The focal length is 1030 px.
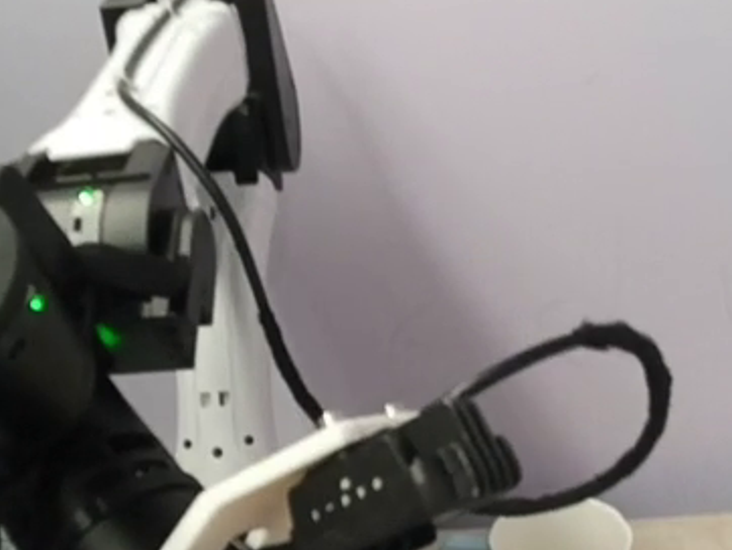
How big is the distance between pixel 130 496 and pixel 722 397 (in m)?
0.597

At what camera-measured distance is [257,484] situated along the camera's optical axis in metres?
0.255

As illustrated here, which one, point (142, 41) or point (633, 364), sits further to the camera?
point (633, 364)

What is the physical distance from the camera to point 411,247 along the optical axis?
2.442 feet

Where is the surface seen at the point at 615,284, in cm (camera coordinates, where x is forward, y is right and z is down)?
(74.2, 18.2, 0.6)

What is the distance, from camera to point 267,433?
22.17 inches

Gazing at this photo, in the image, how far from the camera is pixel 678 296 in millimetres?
742

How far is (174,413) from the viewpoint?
31.86 inches

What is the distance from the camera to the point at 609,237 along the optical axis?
0.728 meters

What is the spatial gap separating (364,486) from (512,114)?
505 mm

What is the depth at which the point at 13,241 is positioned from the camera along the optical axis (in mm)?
253

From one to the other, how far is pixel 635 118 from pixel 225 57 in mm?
312

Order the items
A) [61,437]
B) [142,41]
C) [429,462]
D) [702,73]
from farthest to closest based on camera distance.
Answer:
[702,73] > [142,41] > [61,437] > [429,462]

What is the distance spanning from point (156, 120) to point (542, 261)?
39.7 cm

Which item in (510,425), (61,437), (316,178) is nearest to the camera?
(61,437)

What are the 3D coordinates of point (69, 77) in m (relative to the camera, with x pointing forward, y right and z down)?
(0.714, -0.210, -0.140)

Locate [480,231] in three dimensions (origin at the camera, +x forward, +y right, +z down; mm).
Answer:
(735, 82, -31)

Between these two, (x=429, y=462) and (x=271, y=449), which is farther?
(x=271, y=449)

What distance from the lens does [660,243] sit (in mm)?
727

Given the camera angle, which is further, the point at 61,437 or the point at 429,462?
the point at 61,437

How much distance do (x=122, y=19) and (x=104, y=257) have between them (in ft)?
0.790

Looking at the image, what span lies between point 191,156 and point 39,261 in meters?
0.163

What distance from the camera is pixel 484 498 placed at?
228 millimetres
